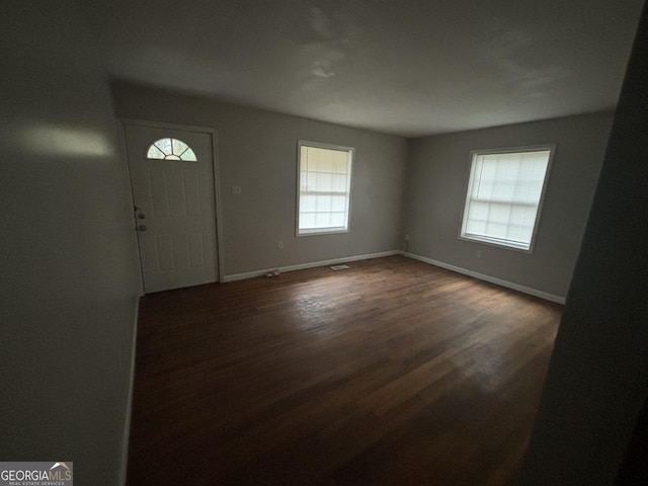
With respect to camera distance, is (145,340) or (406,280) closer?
(145,340)

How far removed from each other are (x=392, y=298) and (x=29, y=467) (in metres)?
3.22

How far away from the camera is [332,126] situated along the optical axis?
4.14 m

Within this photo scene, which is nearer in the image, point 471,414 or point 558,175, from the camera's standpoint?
point 471,414

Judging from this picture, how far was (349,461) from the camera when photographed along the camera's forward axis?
131cm

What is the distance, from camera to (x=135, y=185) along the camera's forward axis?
9.45 ft

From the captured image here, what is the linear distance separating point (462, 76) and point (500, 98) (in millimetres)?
821

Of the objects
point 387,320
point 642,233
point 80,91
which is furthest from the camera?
point 387,320

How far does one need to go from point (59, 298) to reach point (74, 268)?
170mm

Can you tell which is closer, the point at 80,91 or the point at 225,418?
the point at 80,91

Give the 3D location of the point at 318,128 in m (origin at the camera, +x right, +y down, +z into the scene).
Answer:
(-0.09, -1.83, 3.99)

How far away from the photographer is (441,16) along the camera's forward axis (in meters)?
1.47

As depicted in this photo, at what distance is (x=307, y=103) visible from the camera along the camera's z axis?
3.11 meters

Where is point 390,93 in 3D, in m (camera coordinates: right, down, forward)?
(0.71, -1.59, 2.67)

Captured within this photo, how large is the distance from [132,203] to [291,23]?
2.54 metres

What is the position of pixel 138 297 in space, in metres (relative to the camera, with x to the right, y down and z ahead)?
(-2.19, 0.64, 2.95)

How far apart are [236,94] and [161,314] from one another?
257 centimetres

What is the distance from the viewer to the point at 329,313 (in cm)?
286

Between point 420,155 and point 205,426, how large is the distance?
522 cm

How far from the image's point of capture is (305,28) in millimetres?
1649

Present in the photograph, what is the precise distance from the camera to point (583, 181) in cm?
311

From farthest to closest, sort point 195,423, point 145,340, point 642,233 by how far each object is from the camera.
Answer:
point 145,340
point 195,423
point 642,233

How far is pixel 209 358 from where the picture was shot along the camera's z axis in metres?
2.03
